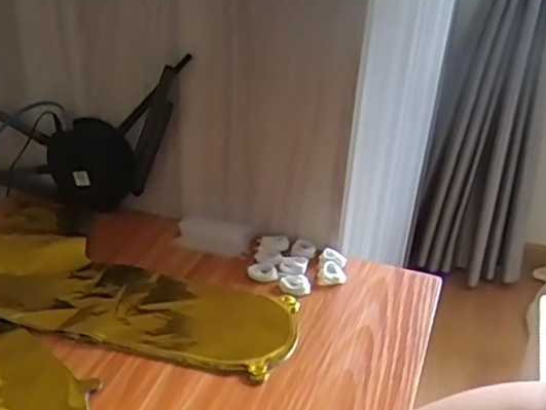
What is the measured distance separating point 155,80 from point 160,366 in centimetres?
32.9

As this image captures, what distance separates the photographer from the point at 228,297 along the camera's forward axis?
66.4cm

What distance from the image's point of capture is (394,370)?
577mm

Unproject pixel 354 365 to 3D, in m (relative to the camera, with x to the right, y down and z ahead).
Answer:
(0.072, 0.145, 0.584)

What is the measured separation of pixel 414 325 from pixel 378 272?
0.283 feet

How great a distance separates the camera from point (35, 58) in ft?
2.503

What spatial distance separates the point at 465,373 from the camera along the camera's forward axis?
1.711 meters

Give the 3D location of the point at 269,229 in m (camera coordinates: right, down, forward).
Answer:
(-0.005, 0.031, 0.786)

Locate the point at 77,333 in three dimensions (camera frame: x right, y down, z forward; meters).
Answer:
(-0.184, 0.121, 0.584)

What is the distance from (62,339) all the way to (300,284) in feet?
0.828

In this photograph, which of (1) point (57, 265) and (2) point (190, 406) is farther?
(1) point (57, 265)

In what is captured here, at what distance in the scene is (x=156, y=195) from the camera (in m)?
0.787

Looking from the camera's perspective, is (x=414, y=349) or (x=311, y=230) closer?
(x=414, y=349)

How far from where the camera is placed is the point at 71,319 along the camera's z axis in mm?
604

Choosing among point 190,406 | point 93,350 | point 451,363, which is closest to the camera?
point 190,406

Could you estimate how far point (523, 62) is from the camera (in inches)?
66.39

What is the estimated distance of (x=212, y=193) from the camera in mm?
781

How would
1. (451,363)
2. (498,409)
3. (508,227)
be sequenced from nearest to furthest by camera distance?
(498,409)
(451,363)
(508,227)

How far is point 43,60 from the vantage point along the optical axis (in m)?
0.761

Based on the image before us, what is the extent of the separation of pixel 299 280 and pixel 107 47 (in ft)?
1.112

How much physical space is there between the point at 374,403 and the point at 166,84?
0.389 meters

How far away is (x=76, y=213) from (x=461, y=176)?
139.0 cm

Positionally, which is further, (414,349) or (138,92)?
(138,92)
